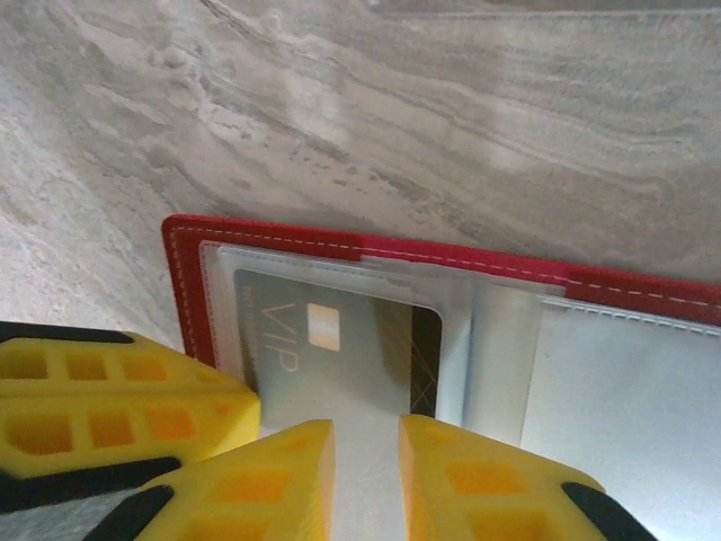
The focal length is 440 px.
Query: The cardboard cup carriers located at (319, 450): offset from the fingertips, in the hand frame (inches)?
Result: The camera can't see the cardboard cup carriers from here.
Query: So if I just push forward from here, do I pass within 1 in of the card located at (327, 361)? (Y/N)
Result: Y.
